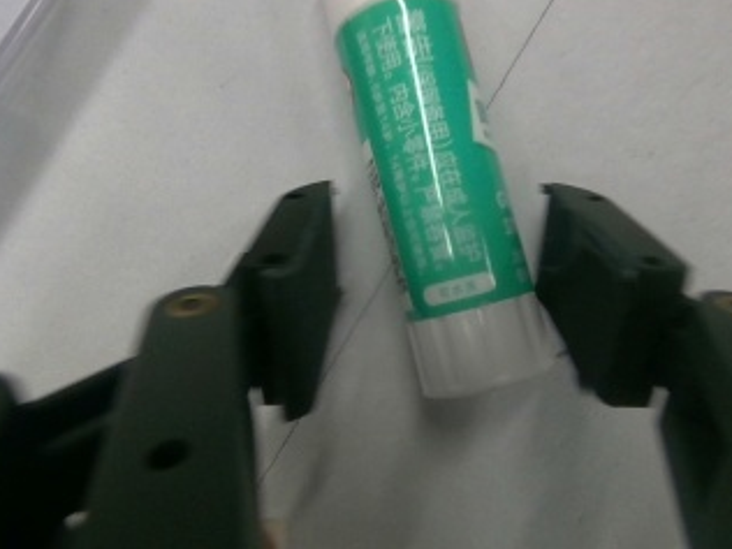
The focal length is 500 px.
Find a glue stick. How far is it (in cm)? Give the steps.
Location: (482, 346)
Endpoints: (378, 198), (499, 167)
Apparent span = sqrt((499 - 378)**2 + (198 - 167)**2) = 125 px
Real span ~ 2.2 cm
Distance from the camera = focal length * real span / apparent span = 500 * 2.2 / 125 = 8.8 cm
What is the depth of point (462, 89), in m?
0.089
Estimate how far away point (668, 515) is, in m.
0.107
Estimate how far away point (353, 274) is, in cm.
11.0
